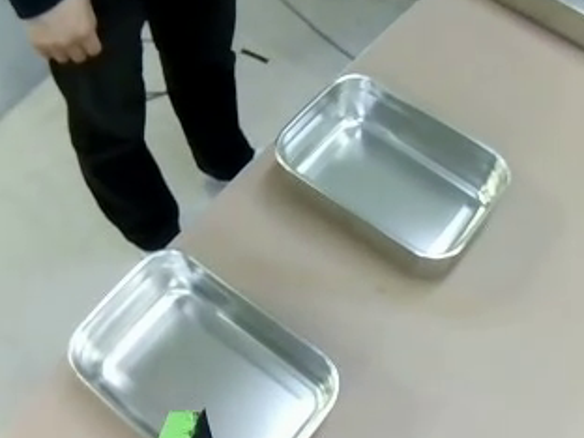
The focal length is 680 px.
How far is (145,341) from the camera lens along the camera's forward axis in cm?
54.3

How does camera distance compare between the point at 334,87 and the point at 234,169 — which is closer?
the point at 334,87

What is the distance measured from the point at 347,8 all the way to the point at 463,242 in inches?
63.48

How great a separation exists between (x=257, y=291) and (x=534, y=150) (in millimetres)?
305

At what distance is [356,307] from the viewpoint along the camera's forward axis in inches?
22.10

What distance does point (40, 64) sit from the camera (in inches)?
76.48

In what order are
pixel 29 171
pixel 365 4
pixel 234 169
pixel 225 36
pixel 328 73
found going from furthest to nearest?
pixel 365 4 → pixel 328 73 → pixel 29 171 → pixel 234 169 → pixel 225 36

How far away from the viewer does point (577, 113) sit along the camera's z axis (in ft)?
2.183

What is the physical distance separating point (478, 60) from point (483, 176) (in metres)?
0.178

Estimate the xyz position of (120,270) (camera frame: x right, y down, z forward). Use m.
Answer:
(-0.414, 0.122, 1.603)

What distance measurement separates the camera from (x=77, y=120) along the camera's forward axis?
116.0cm

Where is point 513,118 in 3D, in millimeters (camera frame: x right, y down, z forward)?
(224, -103, 661)

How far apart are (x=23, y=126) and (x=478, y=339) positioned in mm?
1622

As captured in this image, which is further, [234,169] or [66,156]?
[66,156]

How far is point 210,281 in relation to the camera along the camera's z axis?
20.52 inches

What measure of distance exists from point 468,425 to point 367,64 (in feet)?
1.256

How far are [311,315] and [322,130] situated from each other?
0.174 metres

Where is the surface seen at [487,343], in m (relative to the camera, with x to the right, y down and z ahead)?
(0.162, 0.103, 0.542)

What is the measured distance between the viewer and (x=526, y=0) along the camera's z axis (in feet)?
2.332

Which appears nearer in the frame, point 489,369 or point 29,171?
point 489,369

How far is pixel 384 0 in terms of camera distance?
2020 mm

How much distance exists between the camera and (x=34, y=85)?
1903mm

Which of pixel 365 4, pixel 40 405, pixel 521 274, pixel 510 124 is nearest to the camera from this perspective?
pixel 40 405
